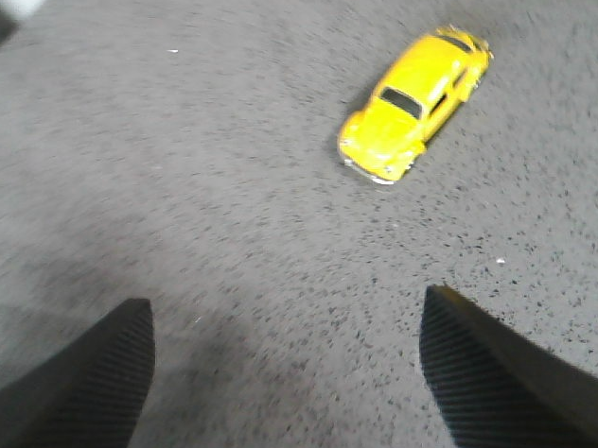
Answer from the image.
- Of the surface at column 211, row 45 and the surface at column 471, row 225, which is a longer way from the camera?
- The surface at column 211, row 45
- the depth at the surface at column 321, row 239? No need to be exact.
- 30 cm
- The surface at column 551, row 131 — depth? No need to be exact.
- 29 cm
- Give the depth of the surface at column 255, row 426 relative to the camera. No need to be exact.
- 27 cm
- Estimate depth: the surface at column 344, row 280. No need to be exact.
- 29 cm
- How far away from the viewer does the surface at column 387, row 285 sit? No need to be exact.
- 28 cm
